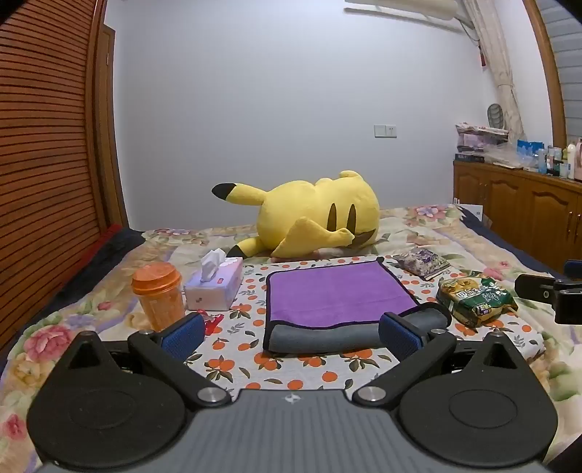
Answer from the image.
Q: Where along the depth axis is the bed located at x=429, y=226, counting from the camera?
A: 1008 mm
Q: Who's closer to the camera, the pink tissue box located at x=215, y=286 or the orange-print cloth located at x=298, y=371?
A: the orange-print cloth
Q: From the camera's point of view, how much farther is the purple packet located at x=422, y=262 than the orange cup located at x=159, y=297?
A: 248 mm
Q: I'd like the distance from the camera to the towel located at x=337, y=291.
A: 561 mm
Q: Say the depth of the green snack bag located at x=475, y=300.
A: 399 mm
